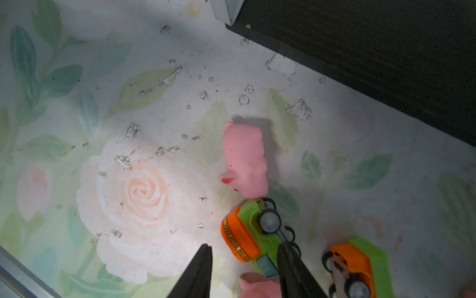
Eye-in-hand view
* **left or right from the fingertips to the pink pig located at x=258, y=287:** right
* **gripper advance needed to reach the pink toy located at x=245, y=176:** 3.0 centimeters
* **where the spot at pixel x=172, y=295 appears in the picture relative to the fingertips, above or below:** below
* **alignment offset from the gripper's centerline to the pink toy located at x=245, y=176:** 0.3 centimeters right, then 2.6 centimeters up
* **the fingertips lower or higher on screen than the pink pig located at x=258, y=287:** higher
